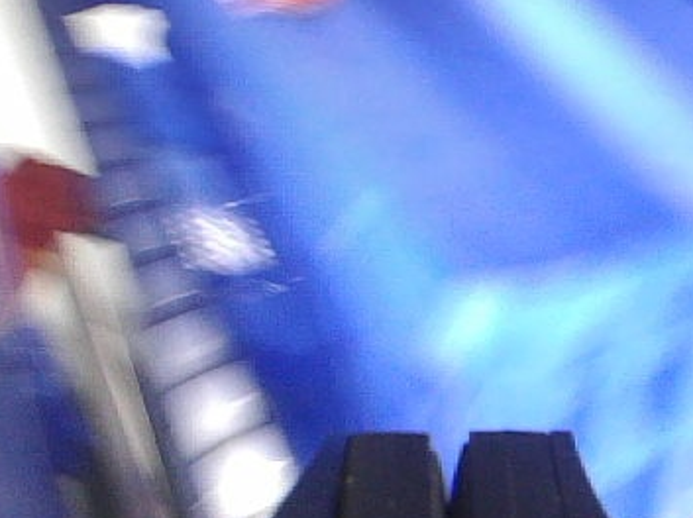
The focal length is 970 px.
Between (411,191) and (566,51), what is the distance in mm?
136

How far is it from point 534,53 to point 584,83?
3.7 cm

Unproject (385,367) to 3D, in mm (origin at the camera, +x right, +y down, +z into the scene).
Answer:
(9, 25, 222)

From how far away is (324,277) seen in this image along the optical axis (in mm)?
243

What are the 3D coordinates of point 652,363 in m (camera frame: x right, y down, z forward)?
(0.077, 0.027, 0.242)

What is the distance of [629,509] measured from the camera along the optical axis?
0.295 m

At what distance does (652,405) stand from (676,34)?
32.8cm

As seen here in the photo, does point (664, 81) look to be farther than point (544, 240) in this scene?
Yes

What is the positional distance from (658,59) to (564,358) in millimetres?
336

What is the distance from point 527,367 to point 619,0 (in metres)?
0.387

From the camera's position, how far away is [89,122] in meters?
0.478

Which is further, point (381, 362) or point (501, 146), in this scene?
point (501, 146)

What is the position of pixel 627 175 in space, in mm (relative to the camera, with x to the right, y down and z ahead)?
(135, -40, 458)

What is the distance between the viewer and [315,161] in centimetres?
22.9

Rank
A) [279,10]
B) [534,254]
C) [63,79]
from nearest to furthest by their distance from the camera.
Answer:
1. [534,254]
2. [63,79]
3. [279,10]

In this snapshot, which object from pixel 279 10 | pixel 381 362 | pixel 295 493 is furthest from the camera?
pixel 279 10

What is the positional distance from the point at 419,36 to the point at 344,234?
355 millimetres

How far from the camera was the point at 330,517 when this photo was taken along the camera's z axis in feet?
0.318

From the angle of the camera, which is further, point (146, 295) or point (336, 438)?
point (146, 295)

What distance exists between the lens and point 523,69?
0.520 m

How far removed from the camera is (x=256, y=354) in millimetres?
353

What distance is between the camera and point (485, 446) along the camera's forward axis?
108 millimetres

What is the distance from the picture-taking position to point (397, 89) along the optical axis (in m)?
0.521
